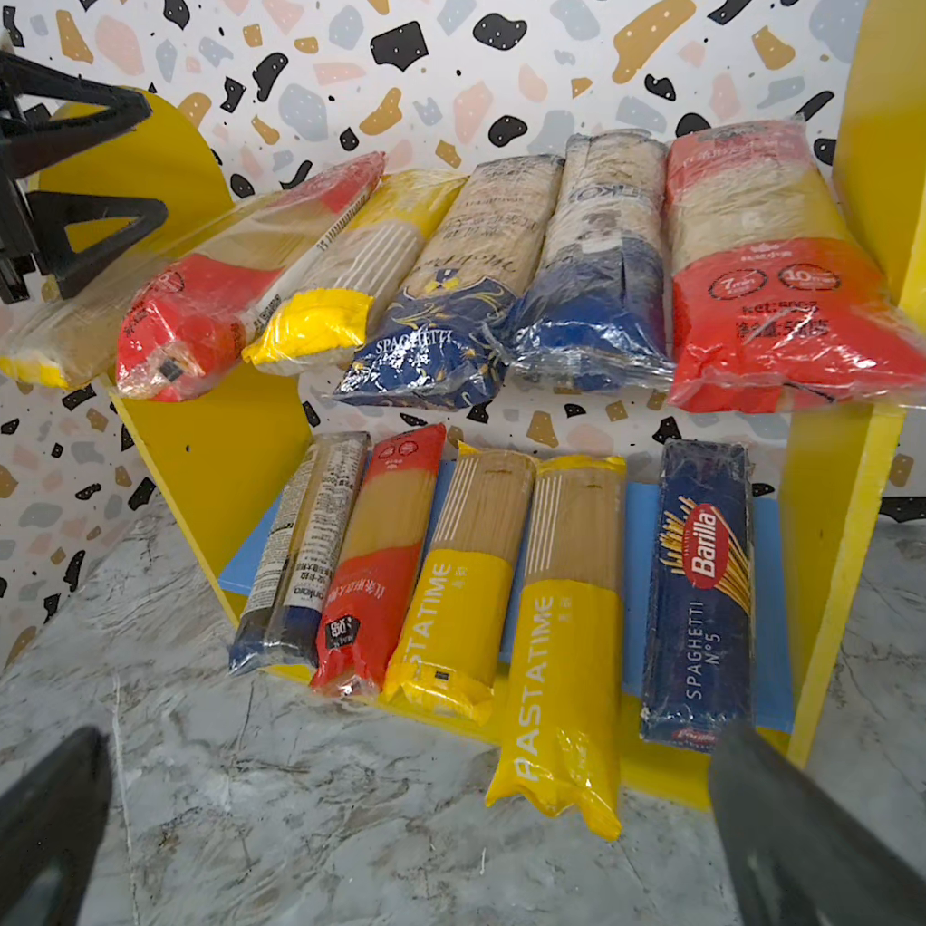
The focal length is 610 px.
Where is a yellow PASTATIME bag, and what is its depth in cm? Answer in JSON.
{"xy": [566, 660], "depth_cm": 42.2}
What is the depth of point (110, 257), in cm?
36.7
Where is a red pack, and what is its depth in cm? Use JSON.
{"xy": [367, 600], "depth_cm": 48.7}
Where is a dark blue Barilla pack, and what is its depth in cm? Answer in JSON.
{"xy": [699, 592], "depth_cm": 43.0}
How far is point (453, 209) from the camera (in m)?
0.411
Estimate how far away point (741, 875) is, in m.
0.086
